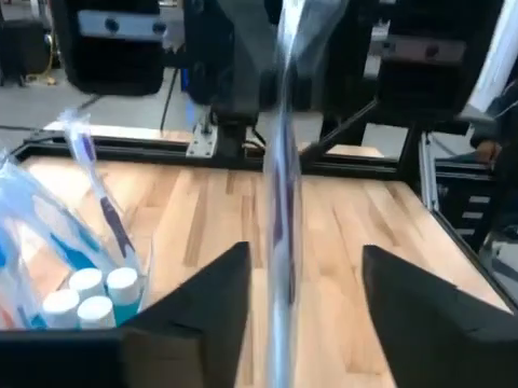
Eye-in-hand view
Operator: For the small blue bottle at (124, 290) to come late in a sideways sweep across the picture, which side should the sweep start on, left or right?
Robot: Right.
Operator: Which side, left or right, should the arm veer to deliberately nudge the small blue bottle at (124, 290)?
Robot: Left.
